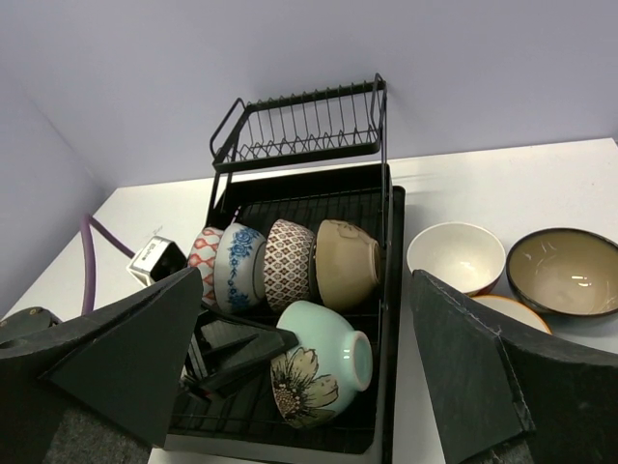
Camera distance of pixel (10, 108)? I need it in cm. 81.7
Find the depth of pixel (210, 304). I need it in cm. 47.1
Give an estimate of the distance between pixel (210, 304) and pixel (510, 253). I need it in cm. 36.7
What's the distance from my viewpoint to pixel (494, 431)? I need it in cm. 7.6
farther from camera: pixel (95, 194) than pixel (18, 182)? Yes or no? yes
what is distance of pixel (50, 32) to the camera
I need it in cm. 71.6
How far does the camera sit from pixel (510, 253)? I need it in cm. 44.7
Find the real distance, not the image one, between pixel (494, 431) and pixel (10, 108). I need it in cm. 106.6
